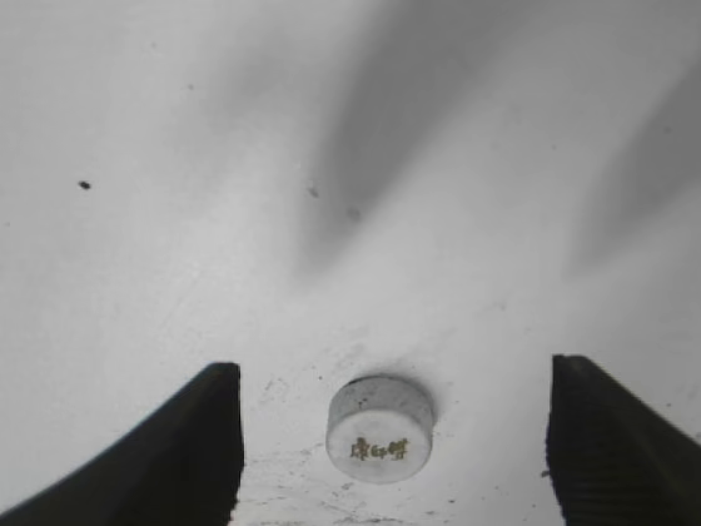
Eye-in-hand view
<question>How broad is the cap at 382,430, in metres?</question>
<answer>0.029</answer>
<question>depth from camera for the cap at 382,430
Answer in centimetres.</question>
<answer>16.3</answer>
